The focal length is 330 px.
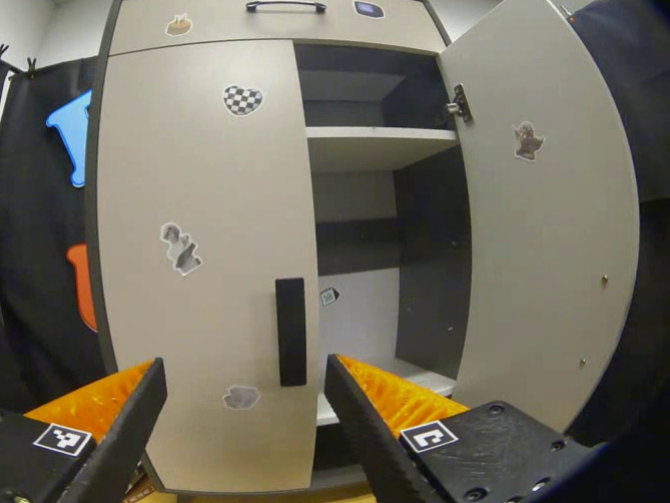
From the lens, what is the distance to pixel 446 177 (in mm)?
451

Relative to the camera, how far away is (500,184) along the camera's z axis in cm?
33.8

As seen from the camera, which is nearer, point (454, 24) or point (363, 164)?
point (363, 164)

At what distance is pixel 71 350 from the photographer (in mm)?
604

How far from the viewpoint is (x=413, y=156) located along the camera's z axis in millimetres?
483

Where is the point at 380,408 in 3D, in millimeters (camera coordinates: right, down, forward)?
(20, 65, 106)

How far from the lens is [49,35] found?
2.429ft

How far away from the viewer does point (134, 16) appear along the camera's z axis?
0.834 feet

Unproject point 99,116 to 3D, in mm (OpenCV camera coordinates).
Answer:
(-258, -173, 258)

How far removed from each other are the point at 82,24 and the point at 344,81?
5.079 feet

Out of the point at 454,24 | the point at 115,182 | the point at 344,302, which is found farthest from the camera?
the point at 454,24

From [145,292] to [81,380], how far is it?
2.241ft

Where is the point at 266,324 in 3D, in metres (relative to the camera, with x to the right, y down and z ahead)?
(-0.072, 0.092, 0.340)

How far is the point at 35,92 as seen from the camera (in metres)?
0.498

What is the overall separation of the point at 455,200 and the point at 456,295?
0.153m

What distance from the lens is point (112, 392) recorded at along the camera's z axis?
0.093 m

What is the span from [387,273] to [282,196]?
0.381 metres

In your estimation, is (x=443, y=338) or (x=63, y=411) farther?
(x=443, y=338)

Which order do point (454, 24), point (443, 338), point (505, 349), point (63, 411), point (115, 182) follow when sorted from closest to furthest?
1. point (63, 411)
2. point (115, 182)
3. point (505, 349)
4. point (443, 338)
5. point (454, 24)

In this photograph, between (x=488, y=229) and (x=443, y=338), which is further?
(x=443, y=338)

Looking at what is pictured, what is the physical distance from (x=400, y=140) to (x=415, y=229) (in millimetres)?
223

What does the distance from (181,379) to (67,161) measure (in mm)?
711

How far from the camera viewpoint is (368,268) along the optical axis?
0.648 m
